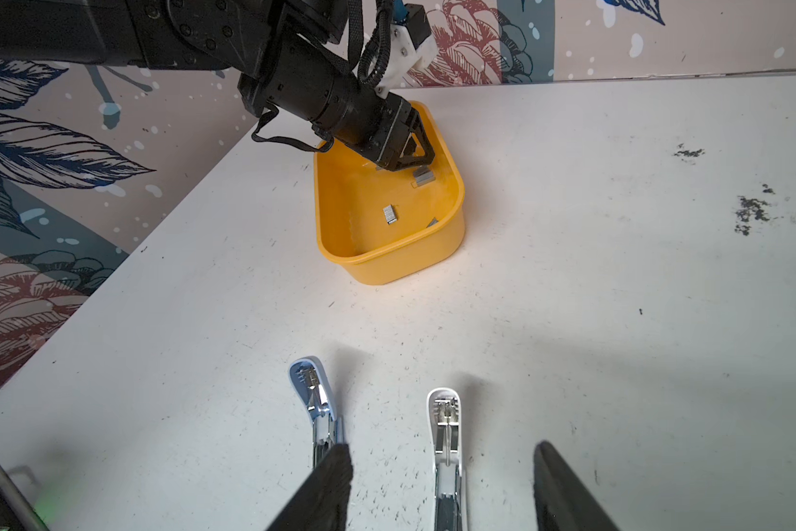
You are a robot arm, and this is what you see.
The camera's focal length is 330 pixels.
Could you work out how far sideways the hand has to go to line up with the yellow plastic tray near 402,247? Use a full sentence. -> Taken left-right from the claw, the yellow plastic tray near 402,247 is located 3.4 centimeters to the left.
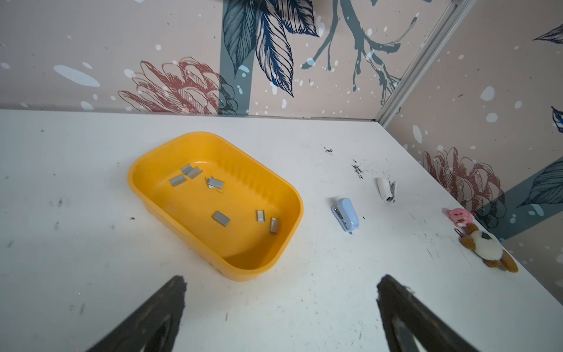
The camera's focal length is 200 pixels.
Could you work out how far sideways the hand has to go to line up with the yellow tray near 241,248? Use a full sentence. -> Taken left-right from the claw, the yellow tray near 241,248 is located 5.8 centimeters to the left.
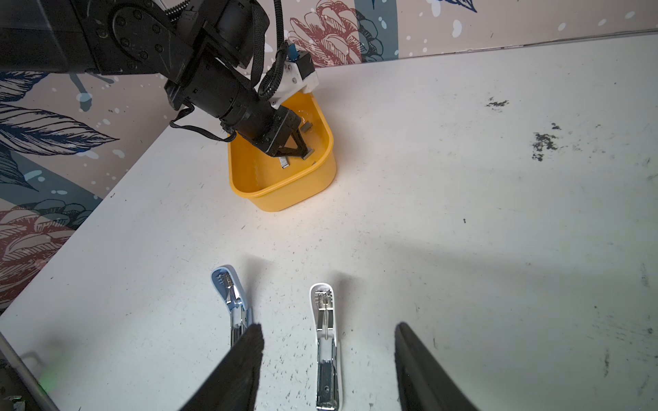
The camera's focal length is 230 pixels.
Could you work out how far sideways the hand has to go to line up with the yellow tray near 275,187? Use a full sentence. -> Taken left-right from the claw, the yellow tray near 275,187 is located 6.6 centimeters to the left.
